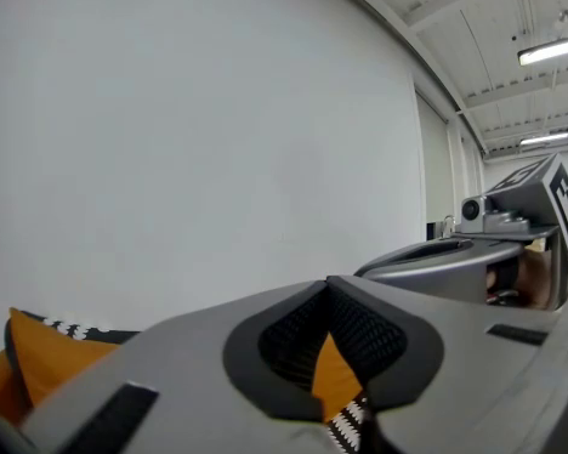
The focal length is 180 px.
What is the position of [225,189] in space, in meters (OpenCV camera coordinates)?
(-0.193, -0.116, 0.585)

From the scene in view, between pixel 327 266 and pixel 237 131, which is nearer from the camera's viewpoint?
pixel 237 131

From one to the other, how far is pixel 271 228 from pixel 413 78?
1876mm

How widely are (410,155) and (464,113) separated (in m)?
1.938

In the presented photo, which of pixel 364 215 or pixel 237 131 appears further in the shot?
pixel 364 215

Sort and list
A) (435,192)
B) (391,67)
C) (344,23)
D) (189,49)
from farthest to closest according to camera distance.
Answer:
(435,192)
(391,67)
(344,23)
(189,49)

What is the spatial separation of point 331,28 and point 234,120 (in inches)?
34.45

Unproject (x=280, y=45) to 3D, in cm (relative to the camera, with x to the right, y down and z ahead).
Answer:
(-4.6, -78.5, 57.2)

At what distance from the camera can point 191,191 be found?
1.798 ft

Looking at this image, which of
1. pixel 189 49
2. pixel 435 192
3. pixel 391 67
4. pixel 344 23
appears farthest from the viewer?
pixel 435 192

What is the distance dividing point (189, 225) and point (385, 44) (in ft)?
5.791

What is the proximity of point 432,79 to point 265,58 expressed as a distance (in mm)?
2062

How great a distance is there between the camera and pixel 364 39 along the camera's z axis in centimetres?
75.4

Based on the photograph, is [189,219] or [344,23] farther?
[344,23]

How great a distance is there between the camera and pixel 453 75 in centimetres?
111.1

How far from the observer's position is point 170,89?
46.7cm

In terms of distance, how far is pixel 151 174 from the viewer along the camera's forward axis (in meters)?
0.494

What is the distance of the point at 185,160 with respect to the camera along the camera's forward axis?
1.731 feet

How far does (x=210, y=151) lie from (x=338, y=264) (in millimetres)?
681

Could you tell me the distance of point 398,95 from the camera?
0.935 m

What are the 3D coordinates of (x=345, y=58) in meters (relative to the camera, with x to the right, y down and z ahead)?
(0.312, -0.925, 0.713)

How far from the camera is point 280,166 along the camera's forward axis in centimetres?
65.3

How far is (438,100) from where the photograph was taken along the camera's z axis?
1.335 meters
